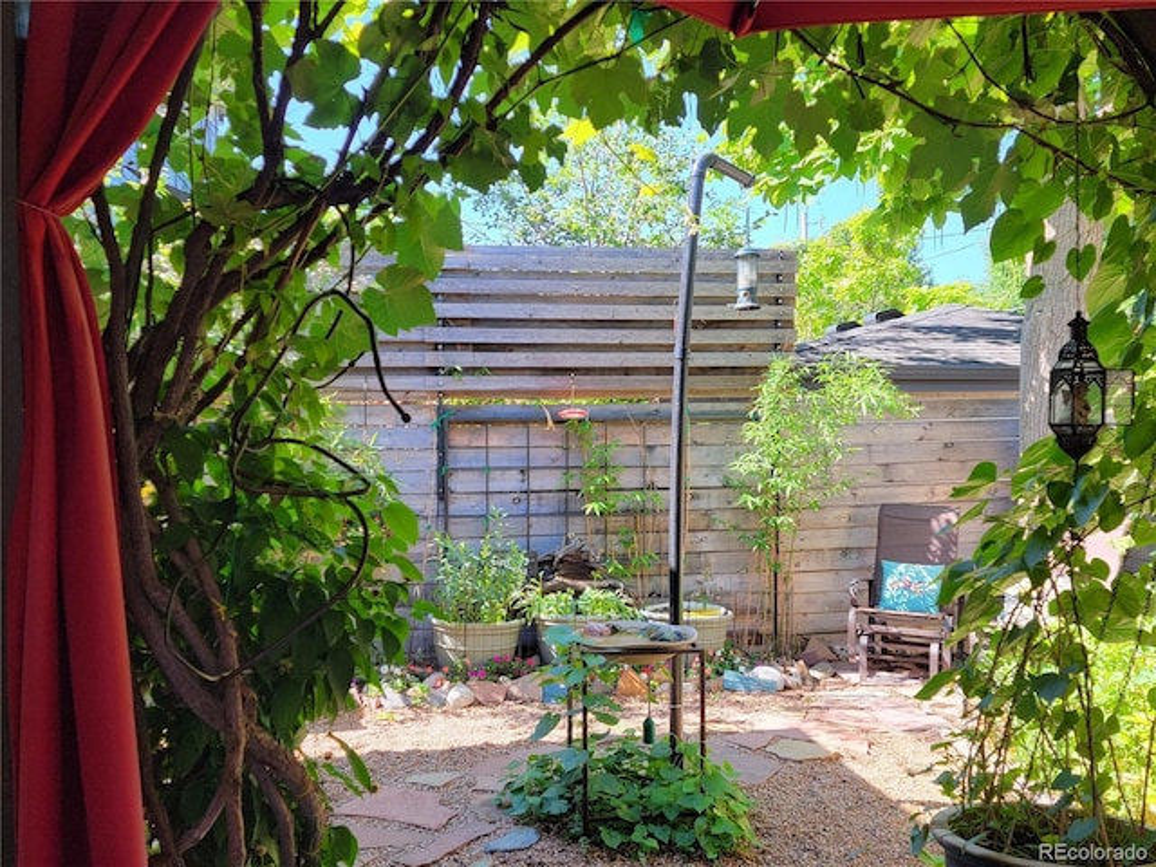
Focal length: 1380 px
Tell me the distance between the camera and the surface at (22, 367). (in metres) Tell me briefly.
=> The surface at (22, 367) sits 3.28 metres from the camera.
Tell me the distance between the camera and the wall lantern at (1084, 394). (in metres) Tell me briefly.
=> The wall lantern at (1084, 394) sits 4.22 metres from the camera.
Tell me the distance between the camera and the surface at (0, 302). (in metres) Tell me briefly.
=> The surface at (0, 302) sits 3.26 metres from the camera.
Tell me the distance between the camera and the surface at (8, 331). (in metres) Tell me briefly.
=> The surface at (8, 331) sits 3.27 metres from the camera.
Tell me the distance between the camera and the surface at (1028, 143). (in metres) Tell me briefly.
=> The surface at (1028, 143) sits 3.92 metres from the camera.
